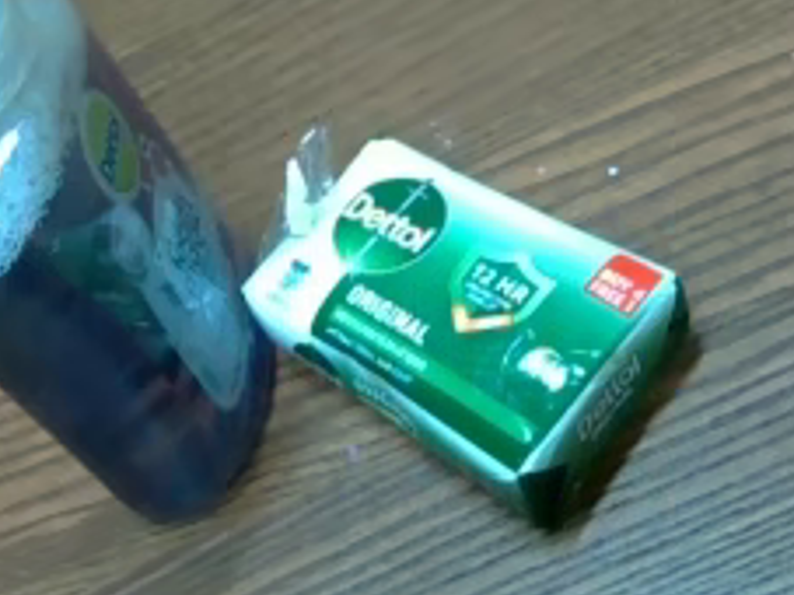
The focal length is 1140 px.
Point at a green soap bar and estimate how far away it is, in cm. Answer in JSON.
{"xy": [466, 309], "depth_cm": 23.8}
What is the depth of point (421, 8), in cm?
34.9
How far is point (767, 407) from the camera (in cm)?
22.8
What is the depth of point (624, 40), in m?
0.31
